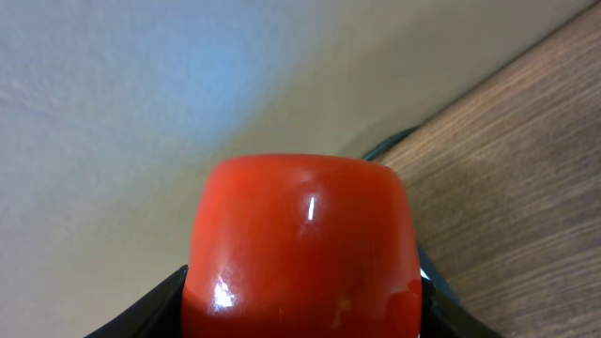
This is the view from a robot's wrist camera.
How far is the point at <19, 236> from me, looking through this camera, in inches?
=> 7.4
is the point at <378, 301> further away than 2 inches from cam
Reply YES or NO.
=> YES
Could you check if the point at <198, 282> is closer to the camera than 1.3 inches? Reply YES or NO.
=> NO
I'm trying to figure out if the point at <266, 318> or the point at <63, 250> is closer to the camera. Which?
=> point at <266, 318>
